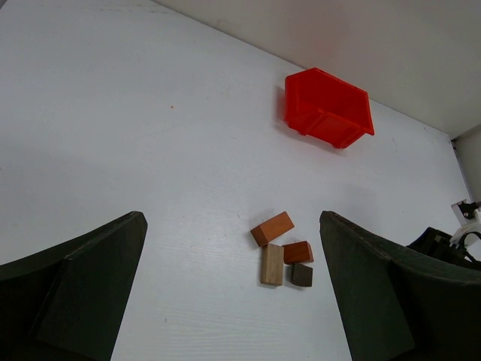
Question: Would the red plastic bin at (319, 110) overhang the gripper less than the small dark brown block at (301, 278) does?
Answer: no

Question: Would a photo of the small dark brown block at (301, 278) taken from the same distance as one of the red plastic bin at (319, 110) show it larger?
Answer: no

